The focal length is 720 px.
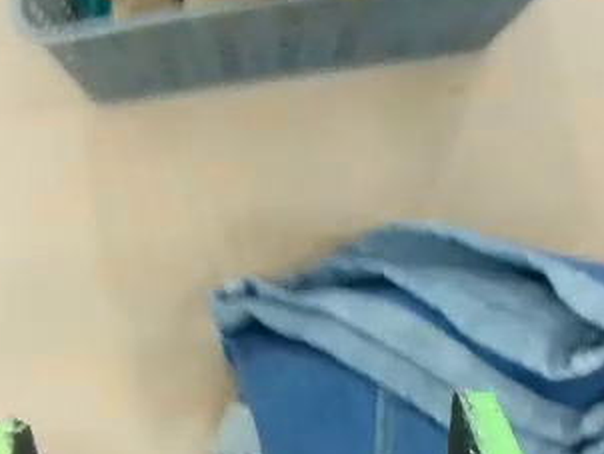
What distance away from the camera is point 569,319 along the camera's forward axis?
35.6 centimetres

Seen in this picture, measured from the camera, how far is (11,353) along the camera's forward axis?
1.400ft

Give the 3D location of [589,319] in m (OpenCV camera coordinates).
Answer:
(0.139, 0.045, 0.332)

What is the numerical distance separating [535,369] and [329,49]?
8.66 inches

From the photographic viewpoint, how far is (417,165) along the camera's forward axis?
461 millimetres

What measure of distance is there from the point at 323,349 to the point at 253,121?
17.0 cm

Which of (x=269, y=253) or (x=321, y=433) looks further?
(x=269, y=253)

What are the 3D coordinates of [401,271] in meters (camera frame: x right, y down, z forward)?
(0.052, 0.023, 0.384)

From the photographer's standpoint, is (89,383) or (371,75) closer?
(89,383)

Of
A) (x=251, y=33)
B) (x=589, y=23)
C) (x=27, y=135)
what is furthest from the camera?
(x=589, y=23)

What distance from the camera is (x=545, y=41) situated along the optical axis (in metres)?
0.484

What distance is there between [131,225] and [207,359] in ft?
0.312

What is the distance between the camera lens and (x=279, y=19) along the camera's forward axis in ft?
1.197

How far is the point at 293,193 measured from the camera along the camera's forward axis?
0.454 metres

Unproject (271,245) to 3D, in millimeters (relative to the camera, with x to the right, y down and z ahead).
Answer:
(-19, 11, 447)

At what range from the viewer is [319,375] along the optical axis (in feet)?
1.161

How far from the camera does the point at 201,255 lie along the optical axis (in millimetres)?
444

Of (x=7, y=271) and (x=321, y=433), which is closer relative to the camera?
(x=321, y=433)

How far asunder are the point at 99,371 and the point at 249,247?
12.0 cm

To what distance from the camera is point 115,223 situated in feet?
1.461

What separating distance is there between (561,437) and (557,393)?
24mm

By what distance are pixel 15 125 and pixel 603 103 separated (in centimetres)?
40.3

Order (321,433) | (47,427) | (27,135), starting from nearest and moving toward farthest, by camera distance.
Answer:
(321,433) < (47,427) < (27,135)
